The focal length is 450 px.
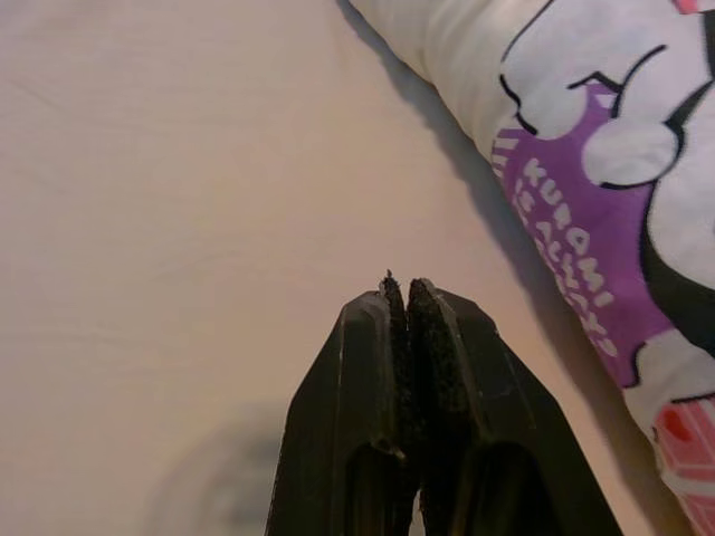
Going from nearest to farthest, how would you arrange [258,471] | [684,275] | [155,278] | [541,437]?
[541,437], [684,275], [258,471], [155,278]

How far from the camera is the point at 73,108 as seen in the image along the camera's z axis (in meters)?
0.254

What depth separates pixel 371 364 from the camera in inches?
2.72

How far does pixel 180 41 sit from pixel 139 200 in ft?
0.417

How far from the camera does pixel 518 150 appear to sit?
0.186m

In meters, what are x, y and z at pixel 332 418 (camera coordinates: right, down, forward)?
(-0.003, 0.022, 0.063)

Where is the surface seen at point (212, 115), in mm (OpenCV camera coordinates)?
(-82, -85, 259)

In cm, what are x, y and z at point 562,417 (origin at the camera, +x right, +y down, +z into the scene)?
(3.0, 2.2, 6.6)

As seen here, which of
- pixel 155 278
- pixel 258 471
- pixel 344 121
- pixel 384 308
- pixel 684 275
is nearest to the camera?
pixel 384 308

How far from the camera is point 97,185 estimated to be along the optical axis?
0.230m

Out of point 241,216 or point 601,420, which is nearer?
point 601,420

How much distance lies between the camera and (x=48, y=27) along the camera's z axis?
286 mm

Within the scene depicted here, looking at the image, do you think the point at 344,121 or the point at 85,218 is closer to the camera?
the point at 85,218

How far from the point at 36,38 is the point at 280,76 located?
15.3 centimetres

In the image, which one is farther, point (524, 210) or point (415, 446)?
point (524, 210)

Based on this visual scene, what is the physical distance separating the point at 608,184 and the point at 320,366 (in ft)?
0.416

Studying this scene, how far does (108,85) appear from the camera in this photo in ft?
0.869

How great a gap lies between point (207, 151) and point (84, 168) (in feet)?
0.204

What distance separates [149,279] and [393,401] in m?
0.175

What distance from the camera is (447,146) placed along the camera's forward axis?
0.256 meters

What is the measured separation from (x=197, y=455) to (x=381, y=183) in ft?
0.506

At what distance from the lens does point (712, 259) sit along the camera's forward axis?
131 millimetres

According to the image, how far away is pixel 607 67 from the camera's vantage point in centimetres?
15.5
